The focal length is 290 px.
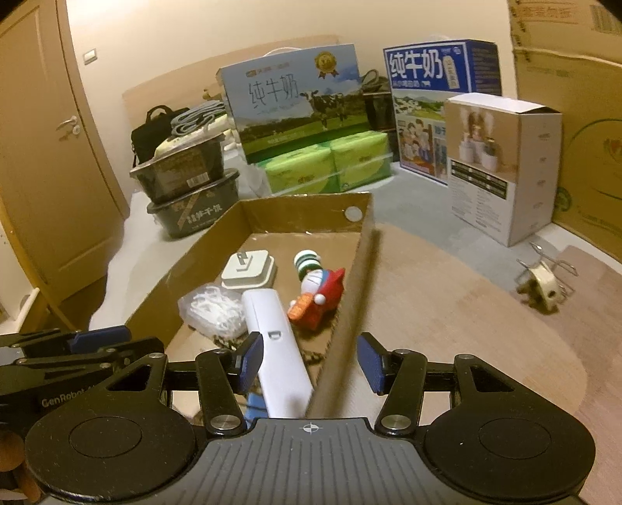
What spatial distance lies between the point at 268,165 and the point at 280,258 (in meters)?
0.184

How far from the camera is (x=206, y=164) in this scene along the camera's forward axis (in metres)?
0.512

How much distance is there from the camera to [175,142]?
0.986 meters

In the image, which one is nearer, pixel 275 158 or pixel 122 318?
pixel 122 318

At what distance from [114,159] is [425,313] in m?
1.717

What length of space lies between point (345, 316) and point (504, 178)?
0.861ft

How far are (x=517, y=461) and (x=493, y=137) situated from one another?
35.7 cm

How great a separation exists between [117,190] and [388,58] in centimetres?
157.0

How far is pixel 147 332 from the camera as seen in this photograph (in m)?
0.281

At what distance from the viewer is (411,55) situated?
1.317ft

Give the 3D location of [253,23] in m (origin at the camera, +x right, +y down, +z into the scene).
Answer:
(-0.331, -1.406, 1.194)

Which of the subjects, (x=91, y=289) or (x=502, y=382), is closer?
(x=502, y=382)

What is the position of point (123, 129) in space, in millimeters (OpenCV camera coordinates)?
(-1036, -767, 1223)

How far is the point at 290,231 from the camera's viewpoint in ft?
1.498

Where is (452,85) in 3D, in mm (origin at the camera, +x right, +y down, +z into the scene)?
(230, -300, 364)

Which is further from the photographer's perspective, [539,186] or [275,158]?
[275,158]

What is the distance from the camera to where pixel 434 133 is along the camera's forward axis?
1.518 feet

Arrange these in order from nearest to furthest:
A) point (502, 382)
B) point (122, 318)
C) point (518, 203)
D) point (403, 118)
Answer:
point (502, 382), point (518, 203), point (122, 318), point (403, 118)

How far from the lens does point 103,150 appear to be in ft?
4.025

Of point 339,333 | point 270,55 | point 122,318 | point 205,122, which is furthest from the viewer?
point 205,122

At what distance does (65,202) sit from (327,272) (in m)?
1.810

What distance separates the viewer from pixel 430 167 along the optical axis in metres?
0.519

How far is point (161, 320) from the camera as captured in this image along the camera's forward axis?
11.88 inches
